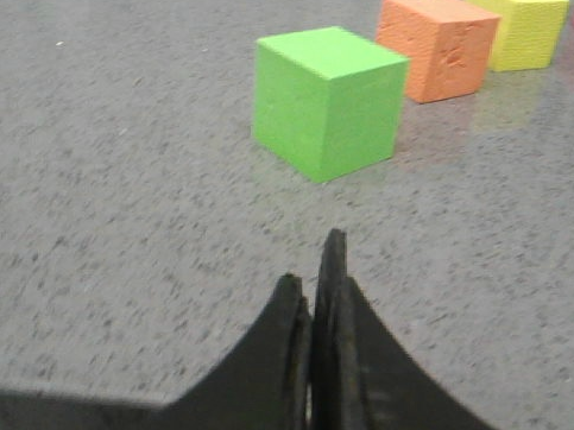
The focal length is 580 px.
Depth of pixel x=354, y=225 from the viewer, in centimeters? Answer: 28.5
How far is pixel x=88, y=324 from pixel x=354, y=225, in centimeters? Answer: 12.8
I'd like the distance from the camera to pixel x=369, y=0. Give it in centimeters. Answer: 63.0
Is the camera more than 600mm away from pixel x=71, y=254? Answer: no
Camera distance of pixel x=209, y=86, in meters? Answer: 0.405
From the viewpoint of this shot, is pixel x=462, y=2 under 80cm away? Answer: yes
